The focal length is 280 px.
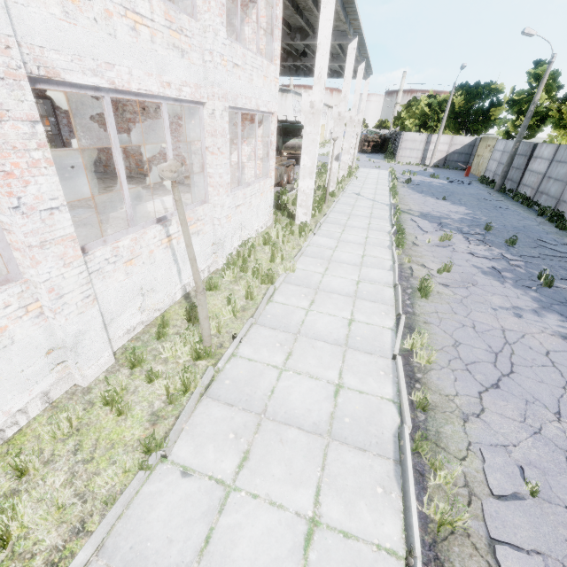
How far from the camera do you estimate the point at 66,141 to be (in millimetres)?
13312

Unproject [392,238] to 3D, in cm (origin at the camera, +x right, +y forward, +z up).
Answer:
(425, 1100, 174)

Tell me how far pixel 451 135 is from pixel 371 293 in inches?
1490

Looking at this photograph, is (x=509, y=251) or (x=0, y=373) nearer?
(x=0, y=373)

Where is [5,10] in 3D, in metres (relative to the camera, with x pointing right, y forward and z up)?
(-2.66, 2.71, 2.62)

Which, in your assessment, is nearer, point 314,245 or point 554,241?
point 314,245

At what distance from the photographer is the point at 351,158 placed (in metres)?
28.6

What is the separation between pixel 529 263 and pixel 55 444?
13.6 metres

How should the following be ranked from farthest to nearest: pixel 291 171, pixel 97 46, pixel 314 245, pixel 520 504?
pixel 291 171 → pixel 314 245 → pixel 97 46 → pixel 520 504

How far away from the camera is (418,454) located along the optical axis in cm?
390

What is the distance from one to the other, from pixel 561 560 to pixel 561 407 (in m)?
2.57

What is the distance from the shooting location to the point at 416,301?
7.40 metres

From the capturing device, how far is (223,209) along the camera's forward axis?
24.8 ft

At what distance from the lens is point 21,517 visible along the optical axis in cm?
286

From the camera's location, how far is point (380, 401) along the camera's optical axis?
4.61 meters

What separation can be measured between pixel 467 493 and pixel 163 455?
3.83m

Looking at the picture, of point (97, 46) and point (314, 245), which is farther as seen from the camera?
point (314, 245)

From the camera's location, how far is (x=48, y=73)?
3.32 meters

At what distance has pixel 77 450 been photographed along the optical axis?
3652 millimetres

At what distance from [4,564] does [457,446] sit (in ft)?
17.5

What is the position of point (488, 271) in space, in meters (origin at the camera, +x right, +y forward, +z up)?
(6.77, 9.35, 0.39)

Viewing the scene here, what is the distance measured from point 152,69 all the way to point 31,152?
2.69 m

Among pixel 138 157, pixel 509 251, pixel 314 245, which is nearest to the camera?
pixel 314 245
